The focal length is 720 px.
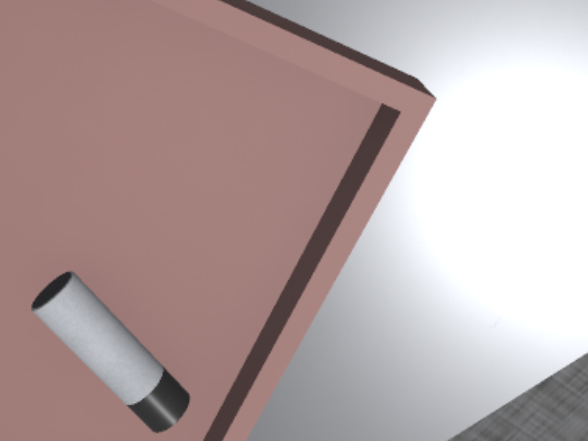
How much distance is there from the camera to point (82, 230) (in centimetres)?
18.7

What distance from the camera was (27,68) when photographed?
0.549 ft

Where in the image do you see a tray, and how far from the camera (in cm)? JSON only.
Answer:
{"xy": [22, 177], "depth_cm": 17.9}

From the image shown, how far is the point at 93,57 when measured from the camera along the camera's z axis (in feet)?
0.55

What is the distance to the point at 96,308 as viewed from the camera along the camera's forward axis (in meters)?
0.19

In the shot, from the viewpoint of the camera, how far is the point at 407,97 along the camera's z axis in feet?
0.53

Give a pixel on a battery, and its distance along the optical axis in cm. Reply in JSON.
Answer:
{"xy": [111, 351], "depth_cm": 18.8}

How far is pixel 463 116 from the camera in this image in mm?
184

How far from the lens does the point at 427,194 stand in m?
0.19
